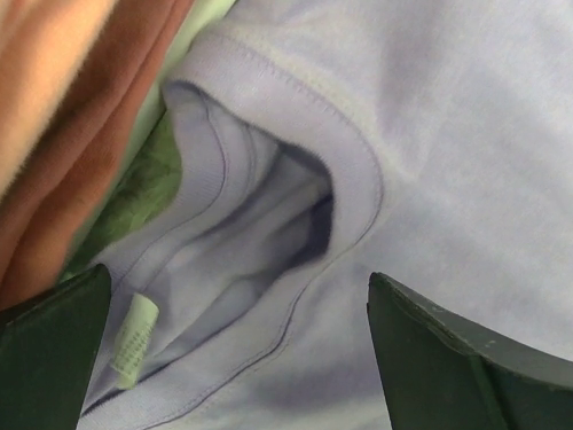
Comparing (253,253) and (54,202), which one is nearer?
(54,202)

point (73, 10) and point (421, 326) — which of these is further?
point (421, 326)

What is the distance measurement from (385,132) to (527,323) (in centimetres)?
10.1

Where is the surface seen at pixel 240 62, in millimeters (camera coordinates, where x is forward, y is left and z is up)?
(143, 15, 48)

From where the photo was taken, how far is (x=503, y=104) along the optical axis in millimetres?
172

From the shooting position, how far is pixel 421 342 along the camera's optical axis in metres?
0.102

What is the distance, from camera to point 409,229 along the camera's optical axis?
176 mm

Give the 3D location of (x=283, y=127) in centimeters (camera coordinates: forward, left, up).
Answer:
(14.9, 0.1, 2.9)

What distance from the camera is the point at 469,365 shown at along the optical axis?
8.0cm

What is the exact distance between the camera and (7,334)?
0.086m

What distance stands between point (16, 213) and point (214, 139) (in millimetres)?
67

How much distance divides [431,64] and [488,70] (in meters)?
0.022

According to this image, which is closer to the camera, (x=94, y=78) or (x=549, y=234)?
(x=94, y=78)

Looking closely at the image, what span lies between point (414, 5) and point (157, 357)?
16.0cm

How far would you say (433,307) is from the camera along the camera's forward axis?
112 mm

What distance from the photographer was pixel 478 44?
0.548 ft

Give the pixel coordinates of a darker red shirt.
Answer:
[97, 145]

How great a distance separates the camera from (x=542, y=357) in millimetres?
83
